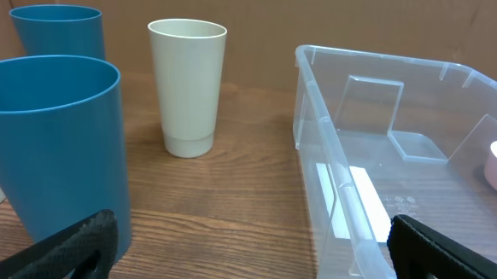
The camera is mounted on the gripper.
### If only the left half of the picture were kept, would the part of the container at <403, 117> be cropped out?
yes

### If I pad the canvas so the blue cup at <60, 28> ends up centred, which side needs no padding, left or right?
right

